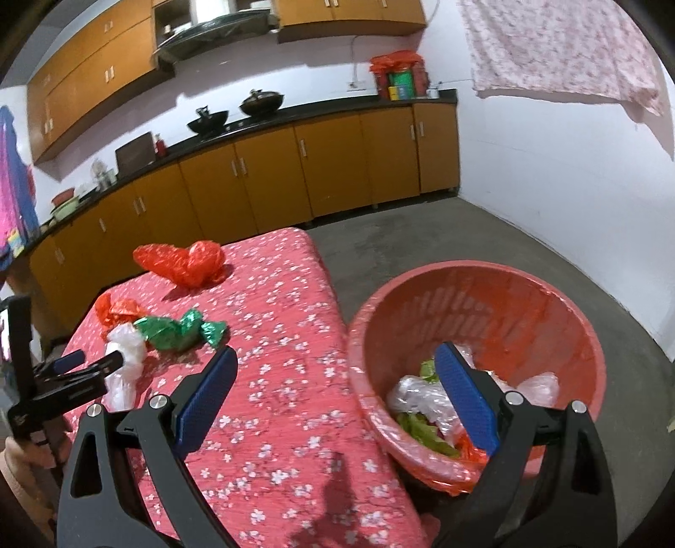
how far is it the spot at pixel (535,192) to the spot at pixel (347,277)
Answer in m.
1.17 metres.

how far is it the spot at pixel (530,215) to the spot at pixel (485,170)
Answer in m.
0.47 metres.

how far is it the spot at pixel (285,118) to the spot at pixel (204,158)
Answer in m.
0.55 metres.

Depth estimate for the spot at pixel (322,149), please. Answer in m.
1.48 metres.

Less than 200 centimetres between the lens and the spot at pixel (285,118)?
Yes.

